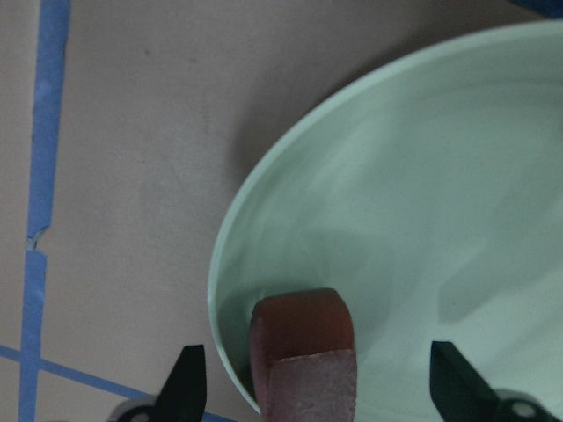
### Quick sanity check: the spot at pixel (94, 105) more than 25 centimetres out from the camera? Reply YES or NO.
NO

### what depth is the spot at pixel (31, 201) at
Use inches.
Close to 7.4 inches.

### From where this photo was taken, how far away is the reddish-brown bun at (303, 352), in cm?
I'd say 14.9 centimetres.

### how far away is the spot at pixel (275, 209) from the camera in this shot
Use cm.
I'd say 15.8 centimetres.

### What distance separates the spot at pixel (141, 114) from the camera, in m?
It's 0.165 metres away.

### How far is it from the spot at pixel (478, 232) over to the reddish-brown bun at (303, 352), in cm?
roughly 8.6 centimetres

